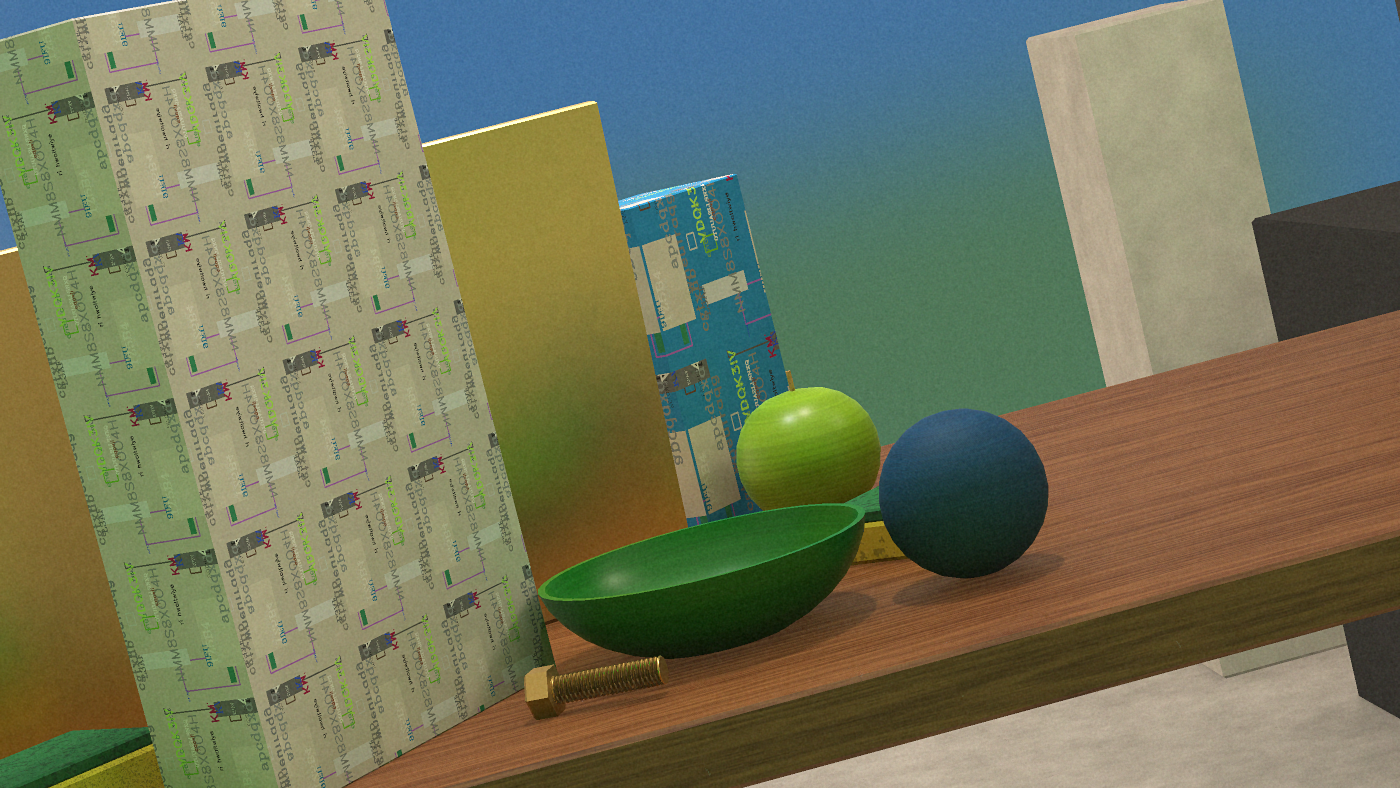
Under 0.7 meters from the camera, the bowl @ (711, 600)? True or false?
False.
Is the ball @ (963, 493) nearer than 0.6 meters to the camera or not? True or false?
False.
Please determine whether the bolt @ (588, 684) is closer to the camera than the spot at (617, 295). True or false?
True.
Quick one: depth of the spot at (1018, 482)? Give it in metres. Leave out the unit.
1.26
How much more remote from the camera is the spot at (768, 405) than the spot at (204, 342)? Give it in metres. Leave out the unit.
0.36
